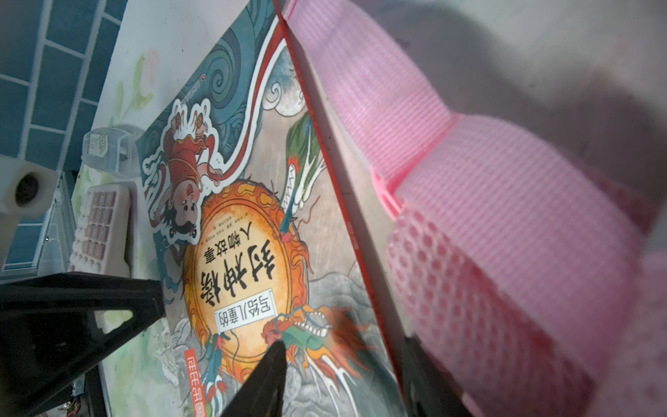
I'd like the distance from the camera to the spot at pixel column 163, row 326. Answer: 0.208 m
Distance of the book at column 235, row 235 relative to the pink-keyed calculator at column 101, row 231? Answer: 0.196 m
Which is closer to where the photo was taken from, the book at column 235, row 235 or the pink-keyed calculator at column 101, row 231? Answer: the book
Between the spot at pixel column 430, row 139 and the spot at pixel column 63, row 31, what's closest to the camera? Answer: the spot at pixel column 430, row 139
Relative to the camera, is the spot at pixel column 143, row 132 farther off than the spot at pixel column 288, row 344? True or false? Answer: true
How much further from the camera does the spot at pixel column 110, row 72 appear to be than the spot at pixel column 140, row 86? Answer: 0.048 m
